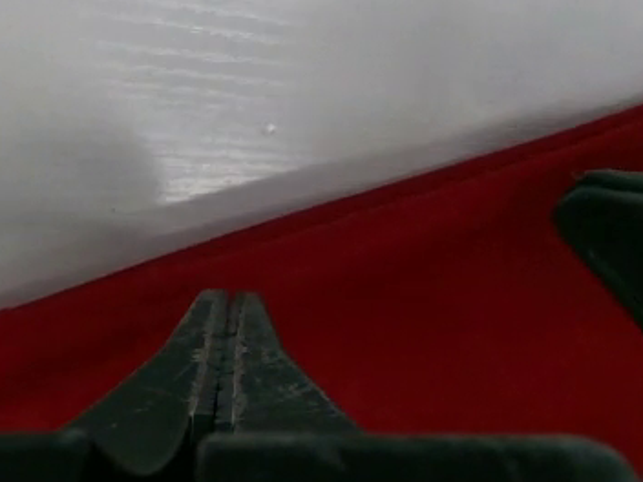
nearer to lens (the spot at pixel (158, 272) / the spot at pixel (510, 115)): spot at pixel (158, 272)
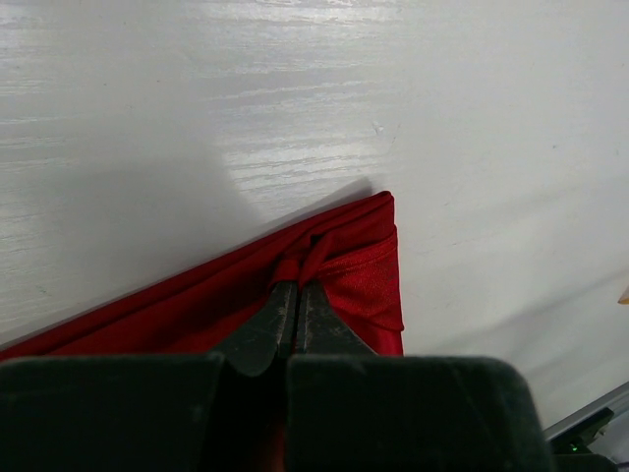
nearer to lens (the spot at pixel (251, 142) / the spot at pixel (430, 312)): spot at pixel (251, 142)
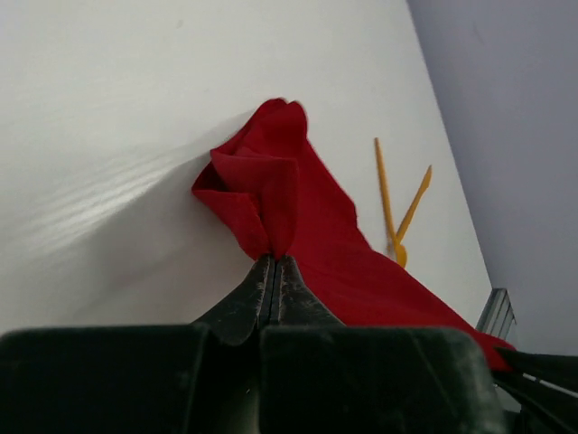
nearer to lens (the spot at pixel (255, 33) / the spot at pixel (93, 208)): spot at pixel (93, 208)
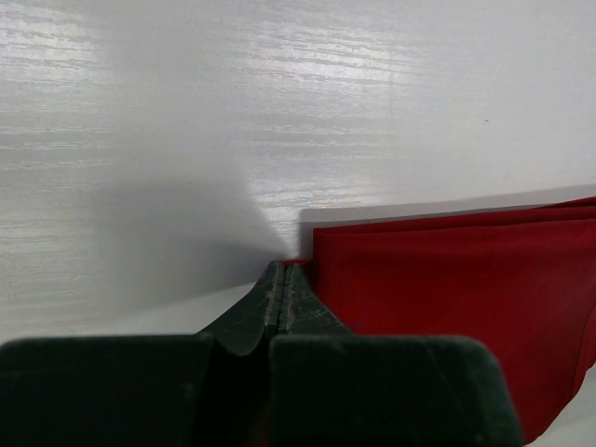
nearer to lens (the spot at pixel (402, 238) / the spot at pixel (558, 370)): spot at pixel (402, 238)
